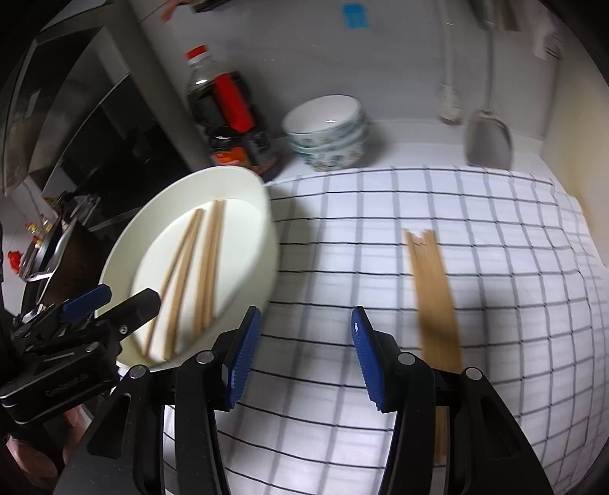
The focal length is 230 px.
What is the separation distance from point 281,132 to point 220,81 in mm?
173

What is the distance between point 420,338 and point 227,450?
0.725 feet

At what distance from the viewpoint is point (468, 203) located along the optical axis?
0.247m

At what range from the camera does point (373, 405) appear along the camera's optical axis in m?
0.171

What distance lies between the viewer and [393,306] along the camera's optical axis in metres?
0.216

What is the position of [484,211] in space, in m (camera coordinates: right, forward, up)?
(0.233, 0.237, 0.063)

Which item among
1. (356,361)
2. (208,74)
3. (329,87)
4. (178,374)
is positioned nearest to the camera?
(178,374)

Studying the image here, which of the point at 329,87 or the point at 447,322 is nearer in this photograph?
the point at 447,322

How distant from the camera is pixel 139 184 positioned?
42.0 centimetres

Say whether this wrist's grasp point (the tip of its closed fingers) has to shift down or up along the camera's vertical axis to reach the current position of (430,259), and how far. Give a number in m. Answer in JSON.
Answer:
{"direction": "up", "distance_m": 0.037}

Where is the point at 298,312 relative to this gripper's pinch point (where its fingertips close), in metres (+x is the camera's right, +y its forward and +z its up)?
(-0.009, 0.110, -0.018)

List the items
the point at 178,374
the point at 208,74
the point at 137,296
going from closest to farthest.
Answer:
the point at 178,374, the point at 137,296, the point at 208,74

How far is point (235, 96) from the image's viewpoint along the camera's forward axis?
9.89 inches

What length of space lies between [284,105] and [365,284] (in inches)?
12.95

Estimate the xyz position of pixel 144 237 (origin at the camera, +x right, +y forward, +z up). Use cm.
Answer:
(-27.5, 32.8, 3.8)

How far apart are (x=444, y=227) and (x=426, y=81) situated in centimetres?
24.7

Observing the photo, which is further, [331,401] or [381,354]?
[331,401]

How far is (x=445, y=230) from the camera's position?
243mm

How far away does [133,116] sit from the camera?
0.274 metres

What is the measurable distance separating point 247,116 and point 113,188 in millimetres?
447

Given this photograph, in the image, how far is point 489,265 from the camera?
204mm

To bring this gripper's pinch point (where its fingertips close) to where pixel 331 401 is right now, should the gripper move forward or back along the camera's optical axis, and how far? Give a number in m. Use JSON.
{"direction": "forward", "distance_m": 0.053}

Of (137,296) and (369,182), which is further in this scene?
(369,182)

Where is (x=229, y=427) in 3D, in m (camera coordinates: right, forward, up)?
(-0.077, 0.183, -0.168)

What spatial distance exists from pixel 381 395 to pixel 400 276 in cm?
18.3

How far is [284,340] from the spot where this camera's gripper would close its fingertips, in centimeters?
10.9

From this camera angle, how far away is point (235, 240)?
0.287m
